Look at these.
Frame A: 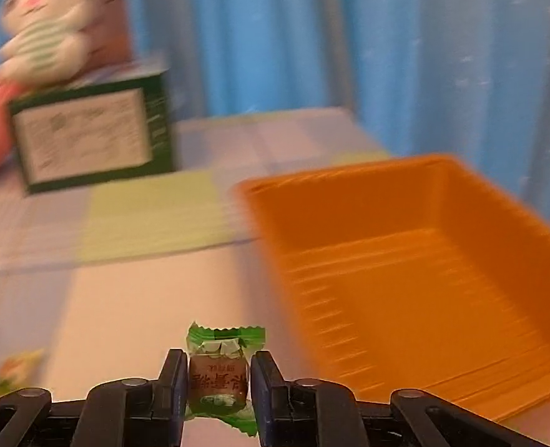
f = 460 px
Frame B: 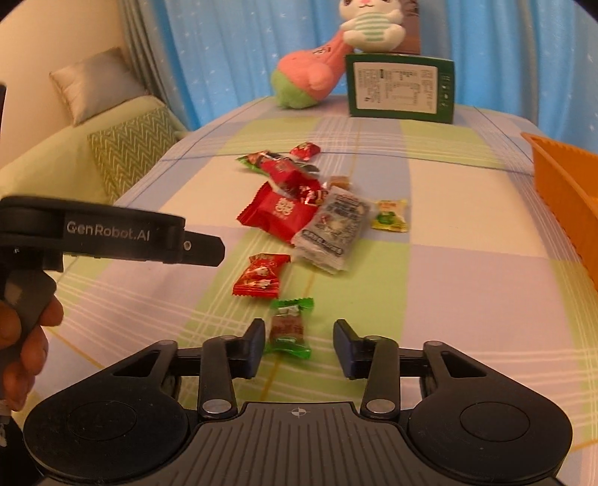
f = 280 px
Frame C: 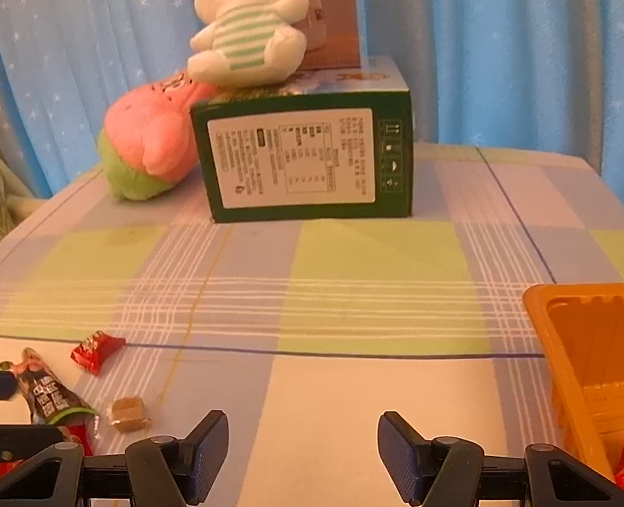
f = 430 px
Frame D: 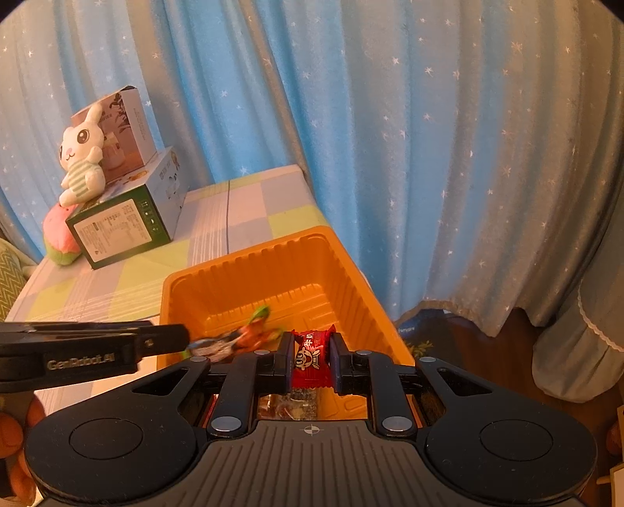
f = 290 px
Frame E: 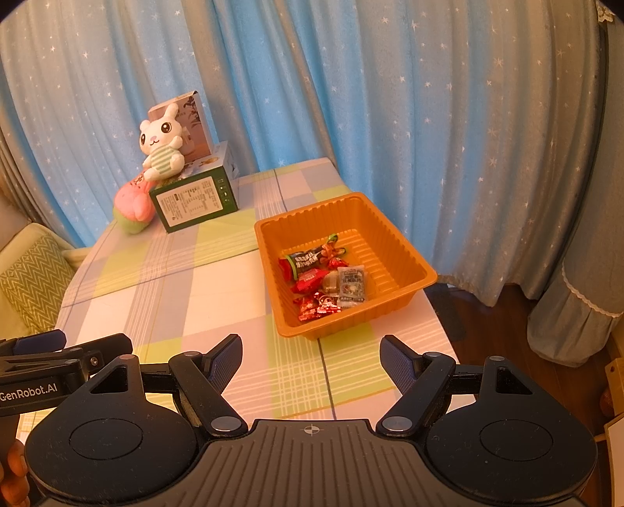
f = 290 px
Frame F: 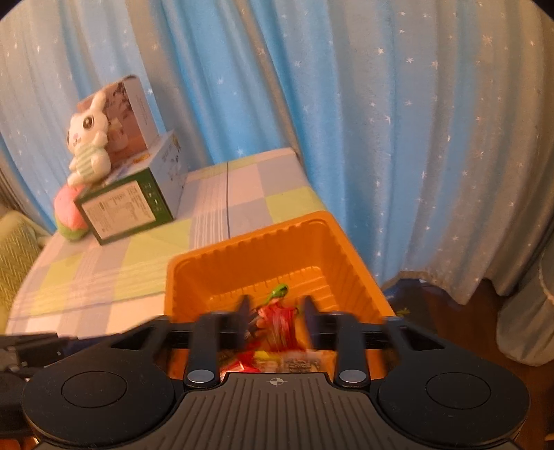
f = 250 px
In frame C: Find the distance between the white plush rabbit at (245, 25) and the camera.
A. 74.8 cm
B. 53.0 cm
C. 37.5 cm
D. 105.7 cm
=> C. 37.5 cm
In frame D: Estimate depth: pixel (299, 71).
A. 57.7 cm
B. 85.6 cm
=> A. 57.7 cm
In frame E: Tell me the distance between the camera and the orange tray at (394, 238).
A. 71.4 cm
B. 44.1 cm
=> B. 44.1 cm
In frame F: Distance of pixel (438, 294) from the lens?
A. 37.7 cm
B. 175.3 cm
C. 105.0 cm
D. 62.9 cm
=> C. 105.0 cm
